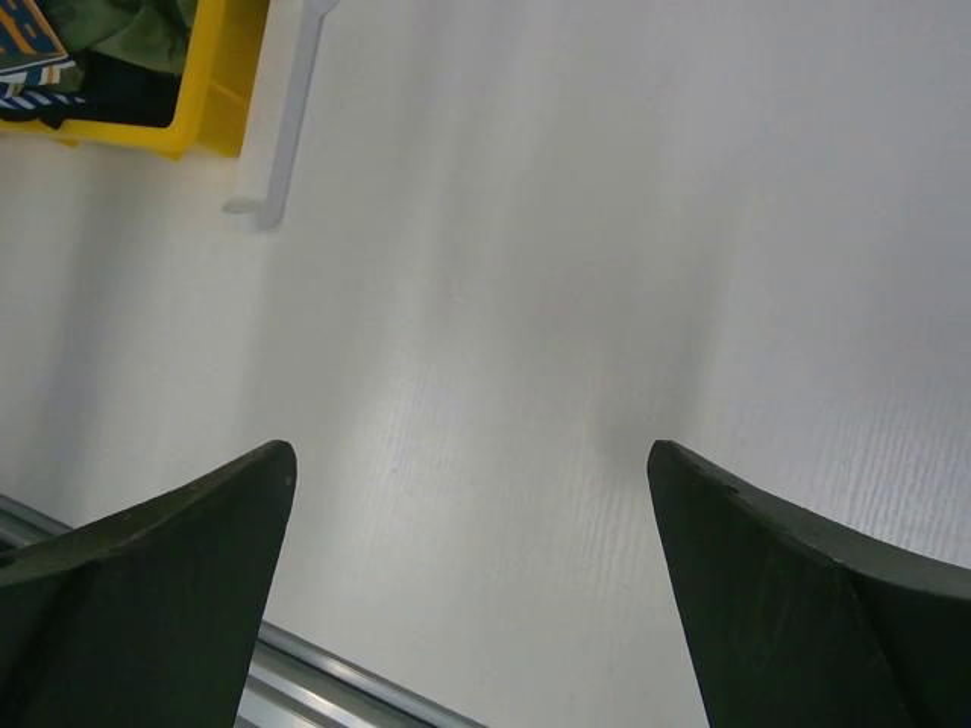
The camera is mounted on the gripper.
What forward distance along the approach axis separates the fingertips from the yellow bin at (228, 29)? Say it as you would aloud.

thirty-four centimetres

